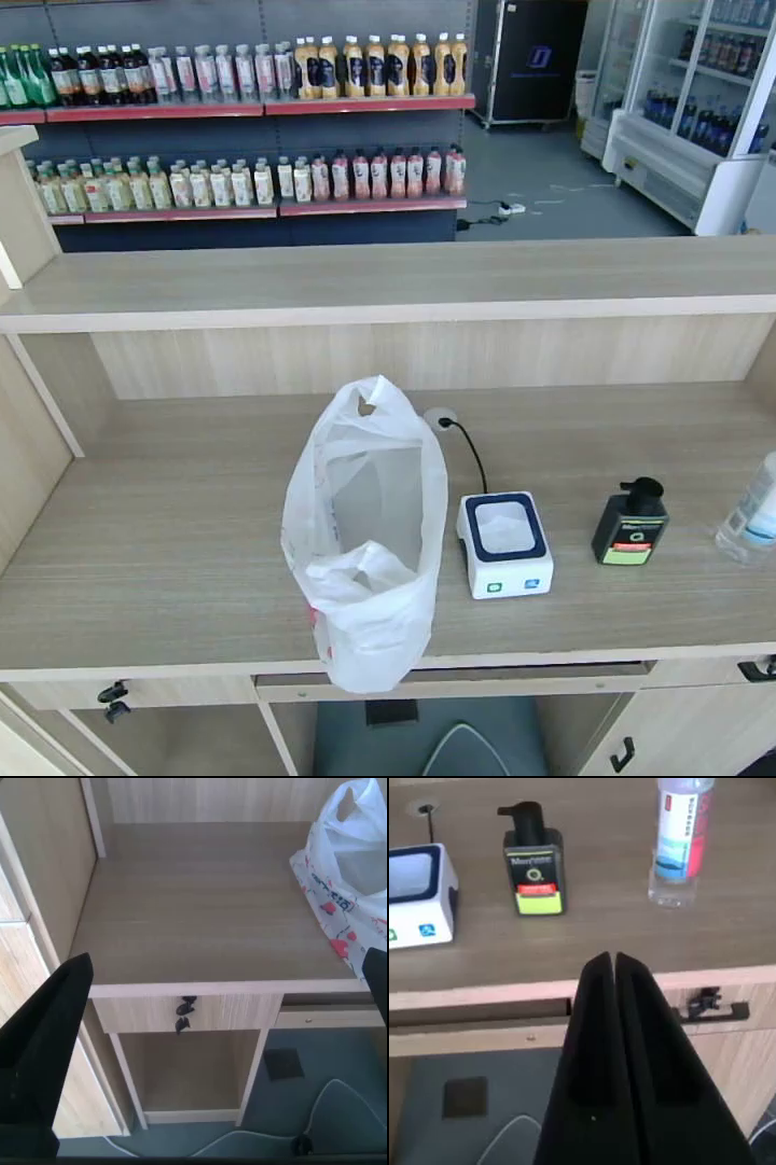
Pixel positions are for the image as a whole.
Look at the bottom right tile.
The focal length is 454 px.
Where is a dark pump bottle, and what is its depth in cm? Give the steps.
Location: (533, 861)
Edge pixels: (506, 863), (562, 855)
Span in pixels = √((562 - 506)² + (863 - 855)²) = 57 px
True span ≈ 6.3 cm
Distance = focal length · true span / span in pixels = 454 · 6.3 / 57 = 50.2 cm
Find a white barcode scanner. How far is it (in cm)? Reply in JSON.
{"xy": [409, 896], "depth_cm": 50.9}
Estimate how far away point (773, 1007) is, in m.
0.604
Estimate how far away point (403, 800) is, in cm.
73.3
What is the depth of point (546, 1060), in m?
1.204
